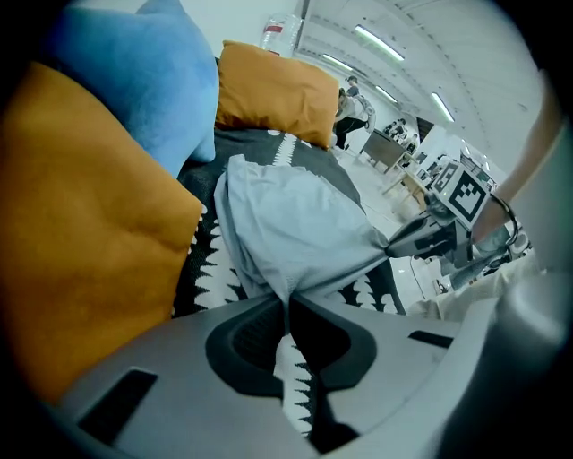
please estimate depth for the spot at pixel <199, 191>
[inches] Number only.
7.7
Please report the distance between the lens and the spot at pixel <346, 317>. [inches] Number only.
2.5
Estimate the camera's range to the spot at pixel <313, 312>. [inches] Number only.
2.9
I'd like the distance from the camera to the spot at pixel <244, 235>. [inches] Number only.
5.7
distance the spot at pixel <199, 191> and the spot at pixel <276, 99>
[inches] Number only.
17.3
